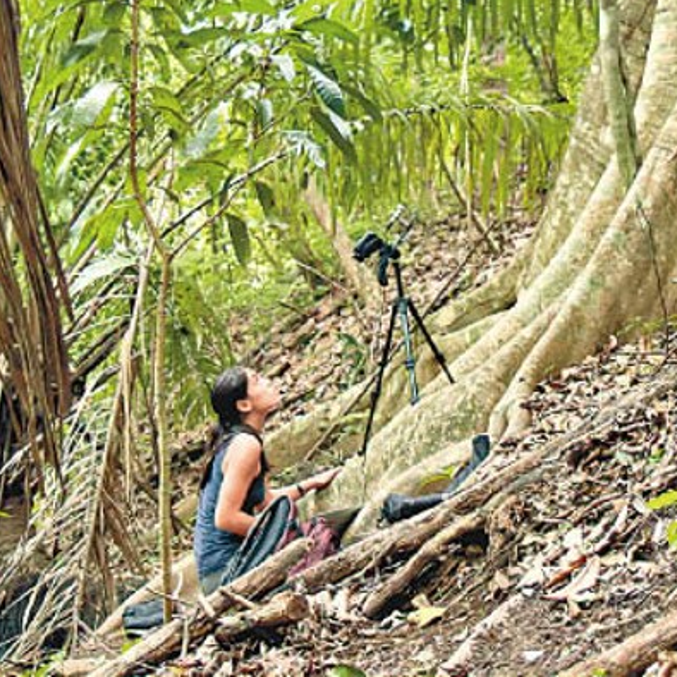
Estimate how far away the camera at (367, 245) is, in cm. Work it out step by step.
Opposite edges: (353, 257), (380, 236)
Real size: about 14.3 cm
Size in the image = sqrt((380 - 353)^2 + (257 - 236)^2) = 34 px
Focal length: about 1230 px
Distance = focal length * real size / size in the image = 1230 * 14.3 / 34 = 517.3 cm
